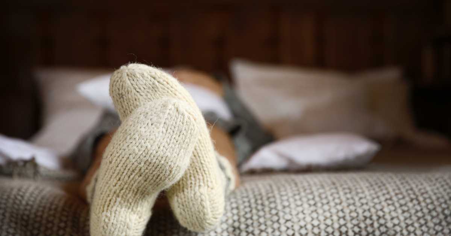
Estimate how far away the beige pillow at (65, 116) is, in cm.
129.8
